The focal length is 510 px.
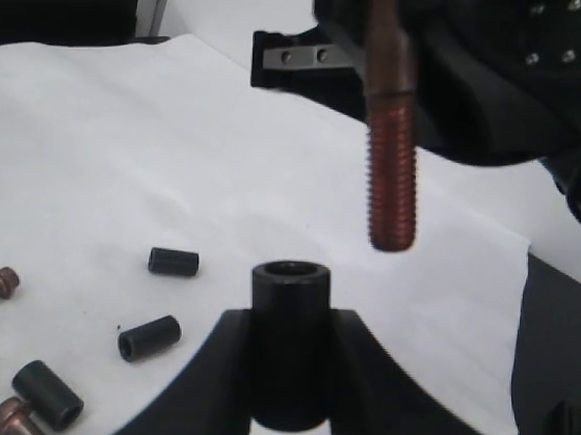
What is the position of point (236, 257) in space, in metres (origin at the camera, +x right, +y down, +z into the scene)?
(-0.043, 0.033, 0.412)

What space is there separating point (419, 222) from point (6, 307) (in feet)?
1.430

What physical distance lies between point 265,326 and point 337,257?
36.4cm

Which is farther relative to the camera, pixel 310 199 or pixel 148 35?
pixel 148 35

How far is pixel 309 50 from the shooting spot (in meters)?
0.171

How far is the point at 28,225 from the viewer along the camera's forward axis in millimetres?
355

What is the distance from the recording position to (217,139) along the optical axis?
0.566 metres

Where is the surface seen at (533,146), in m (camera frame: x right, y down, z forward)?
(0.060, -0.018, 0.129)

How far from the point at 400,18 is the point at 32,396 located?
0.250 meters

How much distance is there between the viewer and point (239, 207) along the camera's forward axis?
1.556ft

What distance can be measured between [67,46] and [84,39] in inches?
1.42

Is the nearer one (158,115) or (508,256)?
(158,115)

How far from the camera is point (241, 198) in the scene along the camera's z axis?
48.7cm

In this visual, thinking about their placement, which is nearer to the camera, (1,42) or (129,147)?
(129,147)

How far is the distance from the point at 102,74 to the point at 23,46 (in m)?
0.085

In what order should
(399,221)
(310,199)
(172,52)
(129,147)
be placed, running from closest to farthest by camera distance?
(399,221) → (129,147) → (310,199) → (172,52)

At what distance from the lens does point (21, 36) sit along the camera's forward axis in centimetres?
63.2

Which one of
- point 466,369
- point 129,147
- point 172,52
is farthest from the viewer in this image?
point 172,52

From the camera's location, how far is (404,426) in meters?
0.072

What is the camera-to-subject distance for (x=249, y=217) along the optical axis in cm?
46.7

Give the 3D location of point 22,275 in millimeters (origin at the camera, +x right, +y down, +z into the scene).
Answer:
(-166, 36, 319)

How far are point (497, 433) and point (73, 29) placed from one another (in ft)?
2.263

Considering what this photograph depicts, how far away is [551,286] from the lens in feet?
1.964
